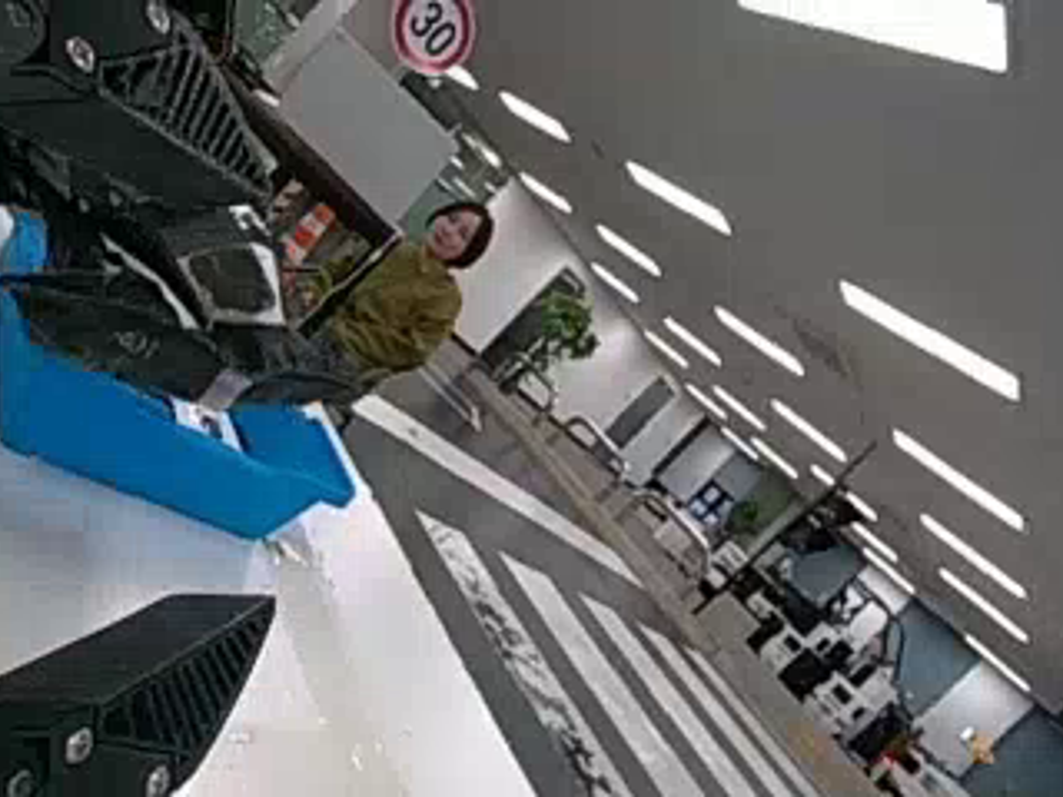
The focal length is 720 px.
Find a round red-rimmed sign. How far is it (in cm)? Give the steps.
Position in the image: (426, 54)
Edges: (393, 38), (473, 38)
Size in the image = 473 − 393 = 80 px
Real size ≈ 40.7 cm
Depth = focal length × real size / size in the image = 720 × 40.7 / 80 = 366.3 cm
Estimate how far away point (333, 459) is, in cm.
56.5
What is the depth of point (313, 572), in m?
0.56
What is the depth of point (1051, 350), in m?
3.49
